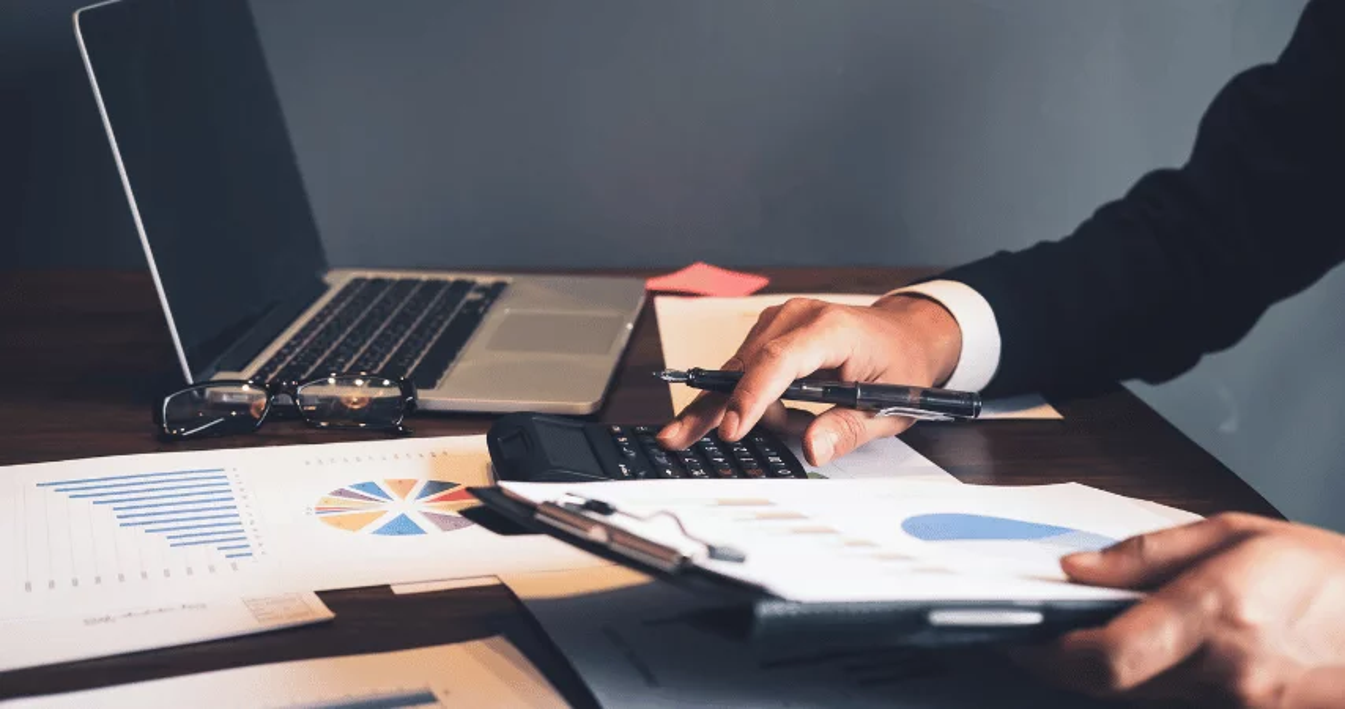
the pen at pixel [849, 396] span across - 1.1 centimetres
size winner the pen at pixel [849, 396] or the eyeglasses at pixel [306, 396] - The pen
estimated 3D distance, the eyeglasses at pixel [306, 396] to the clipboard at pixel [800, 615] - 38.4 centimetres
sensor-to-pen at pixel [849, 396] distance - 92.6 centimetres
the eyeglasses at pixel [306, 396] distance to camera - 96.8 centimetres
